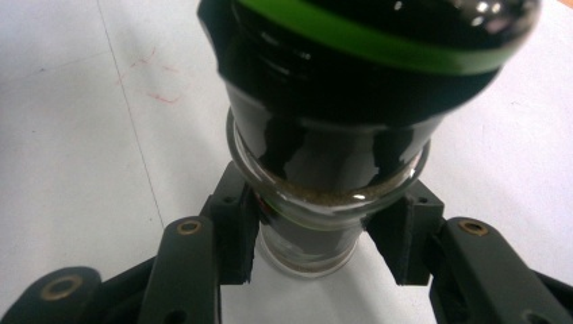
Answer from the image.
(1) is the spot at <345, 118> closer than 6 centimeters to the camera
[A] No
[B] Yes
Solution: [B]
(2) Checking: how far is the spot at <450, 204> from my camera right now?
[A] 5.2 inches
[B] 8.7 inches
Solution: [A]
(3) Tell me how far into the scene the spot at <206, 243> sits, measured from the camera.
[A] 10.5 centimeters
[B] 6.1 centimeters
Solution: [B]
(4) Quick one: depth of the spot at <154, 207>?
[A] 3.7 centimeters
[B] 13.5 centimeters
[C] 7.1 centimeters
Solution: [B]
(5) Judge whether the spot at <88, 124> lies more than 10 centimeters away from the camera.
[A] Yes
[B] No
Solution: [A]
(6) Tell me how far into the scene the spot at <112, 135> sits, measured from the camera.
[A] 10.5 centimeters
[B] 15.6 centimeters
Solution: [B]
